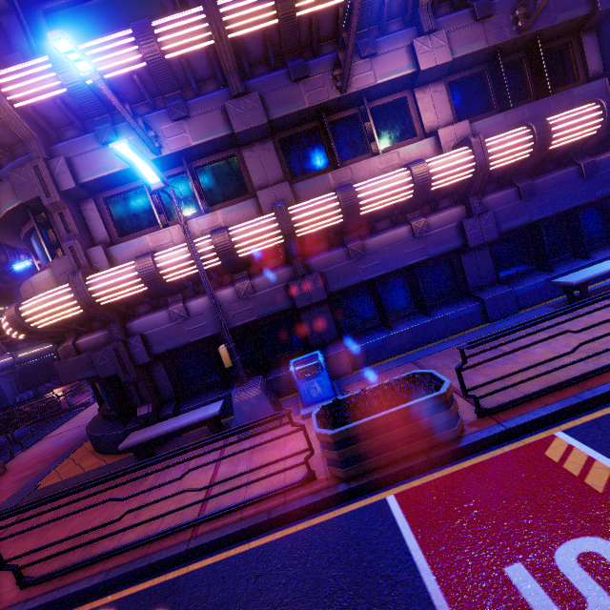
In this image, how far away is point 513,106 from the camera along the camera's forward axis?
8305 mm

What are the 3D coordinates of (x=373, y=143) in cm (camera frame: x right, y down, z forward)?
(189, -449, 847)

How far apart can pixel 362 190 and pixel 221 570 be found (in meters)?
7.50

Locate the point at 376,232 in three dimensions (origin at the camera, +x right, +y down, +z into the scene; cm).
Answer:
(196, -201, 841)

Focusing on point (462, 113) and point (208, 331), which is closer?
point (208, 331)

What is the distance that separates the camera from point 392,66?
7855mm

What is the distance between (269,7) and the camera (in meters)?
6.78

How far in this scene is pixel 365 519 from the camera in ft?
13.4

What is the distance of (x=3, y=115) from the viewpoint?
6738 mm

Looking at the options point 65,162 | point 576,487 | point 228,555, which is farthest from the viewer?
point 65,162

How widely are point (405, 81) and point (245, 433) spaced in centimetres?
984

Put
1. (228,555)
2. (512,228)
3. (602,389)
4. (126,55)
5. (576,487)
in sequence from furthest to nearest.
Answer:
(512,228), (126,55), (602,389), (228,555), (576,487)

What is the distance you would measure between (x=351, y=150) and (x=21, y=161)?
27.7 feet

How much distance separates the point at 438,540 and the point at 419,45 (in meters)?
10.3

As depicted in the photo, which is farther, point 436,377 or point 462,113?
point 462,113

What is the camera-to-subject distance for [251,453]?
20.7 ft

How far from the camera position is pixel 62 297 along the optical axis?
7.09m

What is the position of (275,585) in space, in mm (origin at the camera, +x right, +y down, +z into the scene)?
(-346, 3342, 3631)

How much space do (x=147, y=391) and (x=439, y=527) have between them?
7.39 metres

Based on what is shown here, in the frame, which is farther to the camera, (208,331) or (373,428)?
(208,331)

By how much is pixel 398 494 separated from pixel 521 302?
282 inches

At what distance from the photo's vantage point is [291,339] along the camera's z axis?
9.13 meters

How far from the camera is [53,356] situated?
33.1m
